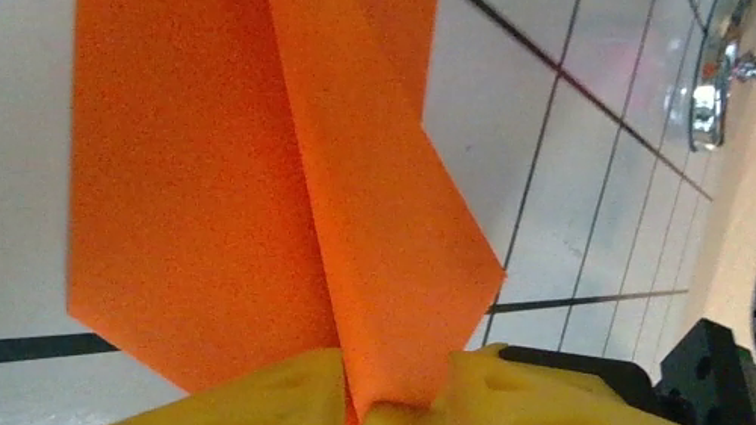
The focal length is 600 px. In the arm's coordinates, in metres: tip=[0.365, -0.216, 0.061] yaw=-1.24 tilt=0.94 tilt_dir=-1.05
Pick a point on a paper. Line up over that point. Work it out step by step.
Paper: at (221, 127)
Where the gripper would land: (199, 283)
Error right in the image ≈ 0.009 m
Error up in the image ≈ 0.031 m
Image right, in the arm's axes = (cos(yaw), sin(yaw)) = (cos(-1.24), sin(-1.24)) = (0.325, -0.946)
Image up, in the arm's axes = (-sin(yaw), cos(yaw)) = (0.946, 0.325)
Move = error right * image right + error up * image up = 0.009 * (0.325, -0.946) + 0.031 * (0.946, 0.325) = (0.032, 0.002) m
New position = tip + move = (0.365, -0.216) + (0.032, 0.002) = (0.397, -0.214) m
Length of the move = sqrt(0.032^2 + 0.002^2) = 0.032 m
Lined up before moving (within 0.02 m)? 0.032 >= 0.02, so no
